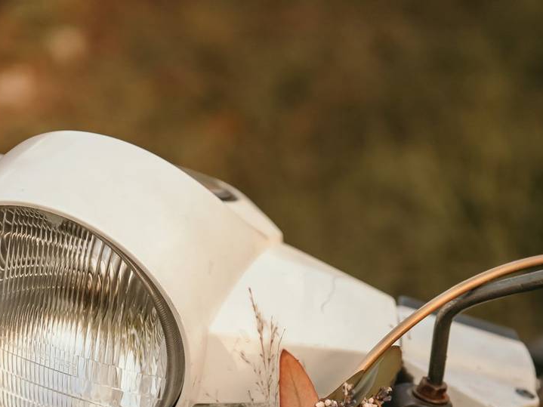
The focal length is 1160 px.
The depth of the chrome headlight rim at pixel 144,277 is 59 cm.
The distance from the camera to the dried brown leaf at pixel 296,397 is 59 cm.
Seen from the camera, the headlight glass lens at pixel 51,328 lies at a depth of 63 cm.
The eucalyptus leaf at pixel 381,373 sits 59 cm from the camera.
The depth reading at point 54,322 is 63 cm.
